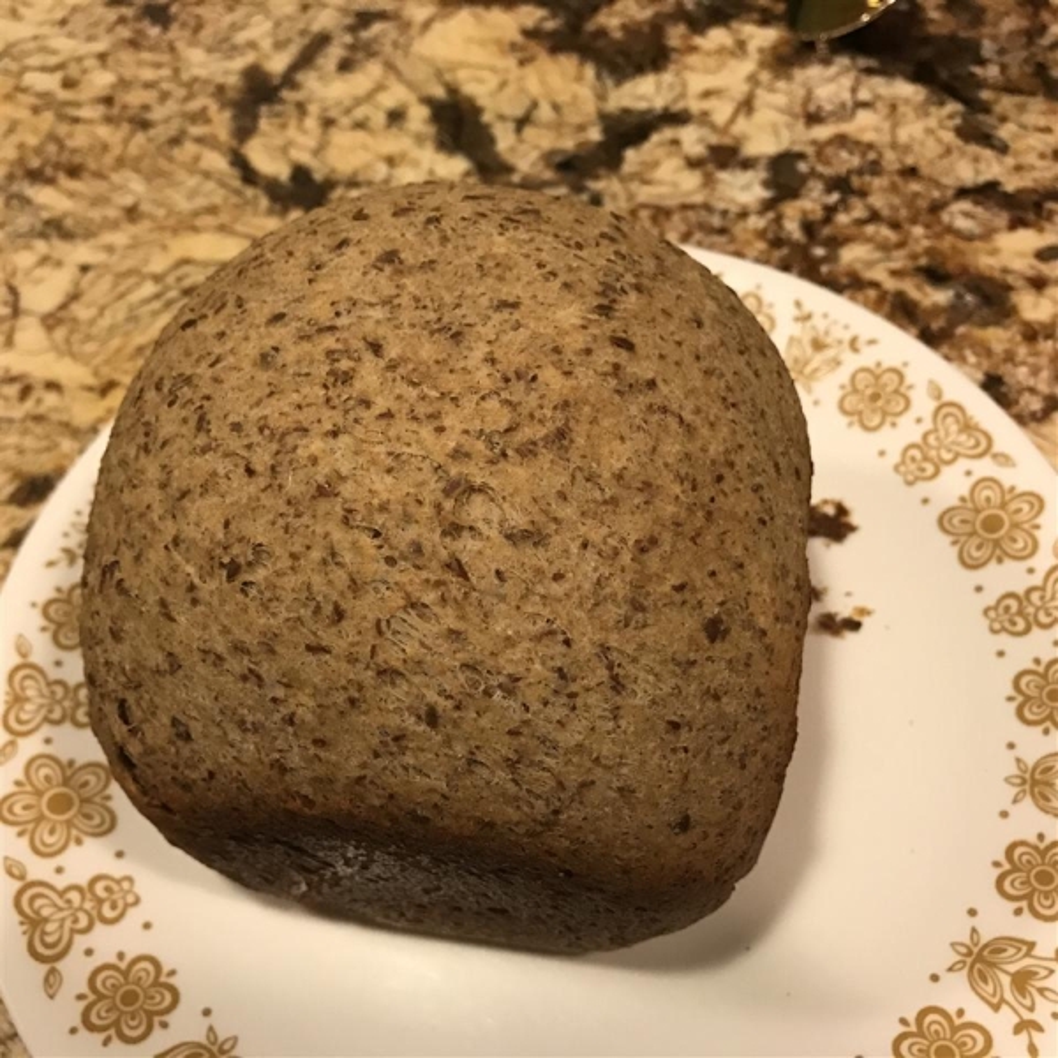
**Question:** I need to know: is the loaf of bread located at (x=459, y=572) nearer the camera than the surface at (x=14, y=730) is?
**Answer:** Yep

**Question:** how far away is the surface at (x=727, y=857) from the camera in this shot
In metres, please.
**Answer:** 0.352

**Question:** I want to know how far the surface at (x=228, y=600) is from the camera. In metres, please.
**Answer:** 0.336

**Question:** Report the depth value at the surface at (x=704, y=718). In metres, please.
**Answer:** 0.337

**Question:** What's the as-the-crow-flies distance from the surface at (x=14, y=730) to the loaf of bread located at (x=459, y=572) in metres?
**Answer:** 0.142

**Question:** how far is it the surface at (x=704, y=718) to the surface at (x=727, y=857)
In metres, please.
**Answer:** 0.032

